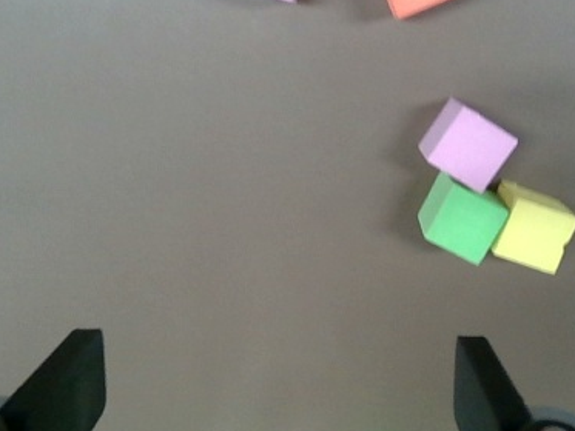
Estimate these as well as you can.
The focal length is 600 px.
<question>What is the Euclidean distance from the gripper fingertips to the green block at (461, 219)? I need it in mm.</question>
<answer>420</answer>
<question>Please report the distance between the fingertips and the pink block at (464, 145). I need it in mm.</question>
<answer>407</answer>
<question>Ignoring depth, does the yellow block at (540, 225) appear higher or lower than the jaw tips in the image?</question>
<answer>higher</answer>
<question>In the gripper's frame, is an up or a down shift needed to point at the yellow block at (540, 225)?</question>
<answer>down</answer>
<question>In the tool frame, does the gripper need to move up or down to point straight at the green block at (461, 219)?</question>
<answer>down</answer>
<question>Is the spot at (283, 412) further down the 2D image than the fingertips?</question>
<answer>yes</answer>
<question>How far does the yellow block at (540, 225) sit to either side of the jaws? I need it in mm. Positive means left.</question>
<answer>-215</answer>
